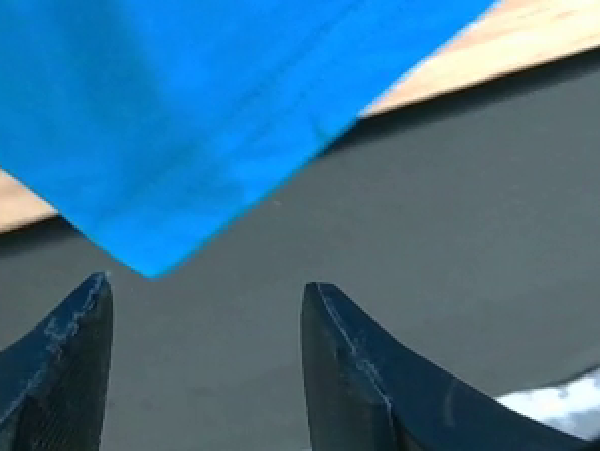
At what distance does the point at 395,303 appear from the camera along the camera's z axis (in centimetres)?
20.6

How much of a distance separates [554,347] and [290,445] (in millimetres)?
81

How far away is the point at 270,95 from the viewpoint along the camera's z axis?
157mm

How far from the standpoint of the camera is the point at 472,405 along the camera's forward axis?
0.092 meters

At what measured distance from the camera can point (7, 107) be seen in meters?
0.147

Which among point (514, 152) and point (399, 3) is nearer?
point (399, 3)

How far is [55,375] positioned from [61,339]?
1.5 centimetres

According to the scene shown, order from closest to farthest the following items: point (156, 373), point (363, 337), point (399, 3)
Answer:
1. point (363, 337)
2. point (399, 3)
3. point (156, 373)

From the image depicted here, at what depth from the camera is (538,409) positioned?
251 mm

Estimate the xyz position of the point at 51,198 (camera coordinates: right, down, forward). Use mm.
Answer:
(-52, -6, 162)

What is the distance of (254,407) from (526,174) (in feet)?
0.316

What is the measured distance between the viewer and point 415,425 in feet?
0.275

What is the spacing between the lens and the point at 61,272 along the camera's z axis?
177 millimetres

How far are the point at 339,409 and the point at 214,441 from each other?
13.5 cm

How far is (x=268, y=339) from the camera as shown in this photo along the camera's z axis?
20.5cm

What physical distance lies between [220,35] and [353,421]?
0.082 m

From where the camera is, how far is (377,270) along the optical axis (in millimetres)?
197

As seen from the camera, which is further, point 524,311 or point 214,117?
point 524,311

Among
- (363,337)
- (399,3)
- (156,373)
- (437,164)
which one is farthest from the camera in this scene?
(156,373)

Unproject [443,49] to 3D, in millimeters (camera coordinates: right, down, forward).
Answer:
(29, -36, 163)

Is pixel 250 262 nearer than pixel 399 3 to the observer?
No

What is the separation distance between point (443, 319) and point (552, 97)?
0.067 m

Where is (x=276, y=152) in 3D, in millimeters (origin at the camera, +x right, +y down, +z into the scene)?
(-5, -15, 165)
